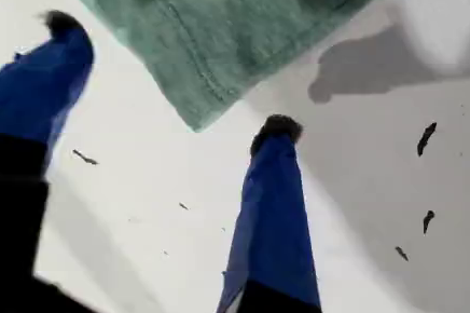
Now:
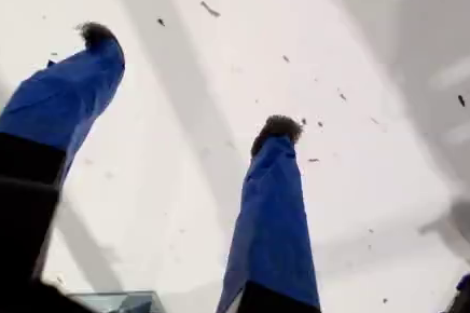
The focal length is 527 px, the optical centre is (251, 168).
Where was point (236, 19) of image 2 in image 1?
[119, 169]
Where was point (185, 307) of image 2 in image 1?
out of view
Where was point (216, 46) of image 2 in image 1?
[107, 197]
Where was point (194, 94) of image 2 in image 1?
[100, 247]
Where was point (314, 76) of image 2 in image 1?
[221, 226]
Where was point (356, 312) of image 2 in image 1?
out of view
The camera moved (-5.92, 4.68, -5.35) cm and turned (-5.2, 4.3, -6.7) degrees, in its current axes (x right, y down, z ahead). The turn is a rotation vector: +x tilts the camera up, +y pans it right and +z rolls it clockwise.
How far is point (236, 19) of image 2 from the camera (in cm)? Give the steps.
In image 1: (119, 169)
Lens distortion: small
With the camera's turn undone = (119, 169) rotated by (5.2, -4.3, 6.7) degrees = (79, 102)
Parallax in x = 79 - 236 = -157 px
Pixels from centre = 79 - 251 = -172 px
Depth = (focal length · move right - pixels from centre · move ahead) / parallax = (527 · (-5.92) - (-172) · (-5.35)) / (-157) = (-3119.84 - 920.2) / (-157) = -4040.04 / (-157) = 25.7 cm
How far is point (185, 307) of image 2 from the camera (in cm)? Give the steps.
In image 1: out of view, so can't triangulate
Depth by eye ≈ 45.0 cm
